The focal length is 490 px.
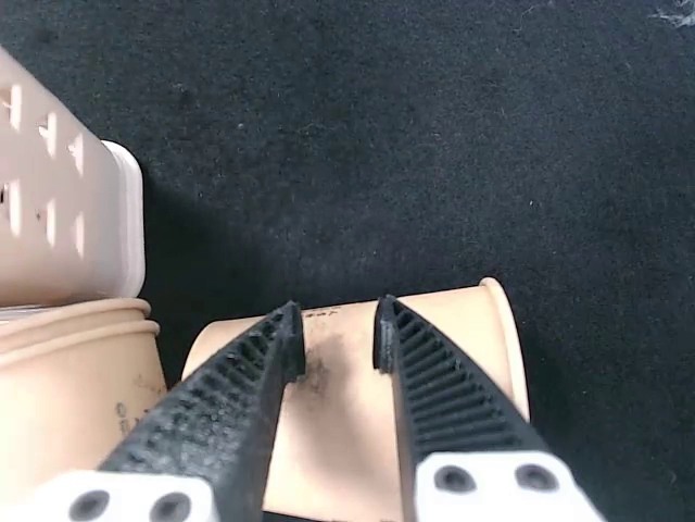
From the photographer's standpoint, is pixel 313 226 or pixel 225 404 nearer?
pixel 225 404

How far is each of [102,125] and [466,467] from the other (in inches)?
9.16

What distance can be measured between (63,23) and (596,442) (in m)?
0.316

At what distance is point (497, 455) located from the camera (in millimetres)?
82

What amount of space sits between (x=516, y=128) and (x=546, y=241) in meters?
0.055

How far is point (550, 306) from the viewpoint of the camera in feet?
0.659

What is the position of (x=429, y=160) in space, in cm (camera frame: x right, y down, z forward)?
(3.1, -4.6, 22.1)

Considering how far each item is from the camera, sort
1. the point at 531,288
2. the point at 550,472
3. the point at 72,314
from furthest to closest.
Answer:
1. the point at 531,288
2. the point at 72,314
3. the point at 550,472

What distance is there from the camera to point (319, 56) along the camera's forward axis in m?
0.239

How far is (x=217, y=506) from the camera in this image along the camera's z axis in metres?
0.074

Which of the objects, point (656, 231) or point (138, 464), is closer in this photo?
point (138, 464)

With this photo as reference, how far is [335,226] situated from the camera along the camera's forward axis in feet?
0.705

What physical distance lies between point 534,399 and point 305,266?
0.107 metres

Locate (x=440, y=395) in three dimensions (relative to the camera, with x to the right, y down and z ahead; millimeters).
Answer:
(16, 27, 100)

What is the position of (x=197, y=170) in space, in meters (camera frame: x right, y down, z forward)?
(-0.075, -0.042, 0.227)

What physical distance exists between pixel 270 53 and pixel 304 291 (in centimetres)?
12.1

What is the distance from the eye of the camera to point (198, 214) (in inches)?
8.68

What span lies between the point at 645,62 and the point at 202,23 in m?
0.215

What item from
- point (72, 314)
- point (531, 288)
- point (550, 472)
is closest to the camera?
point (550, 472)

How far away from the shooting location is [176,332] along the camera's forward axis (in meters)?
0.206

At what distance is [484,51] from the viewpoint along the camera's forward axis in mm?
234

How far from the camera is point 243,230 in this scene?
0.710 ft

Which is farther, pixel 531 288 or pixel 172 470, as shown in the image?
pixel 531 288
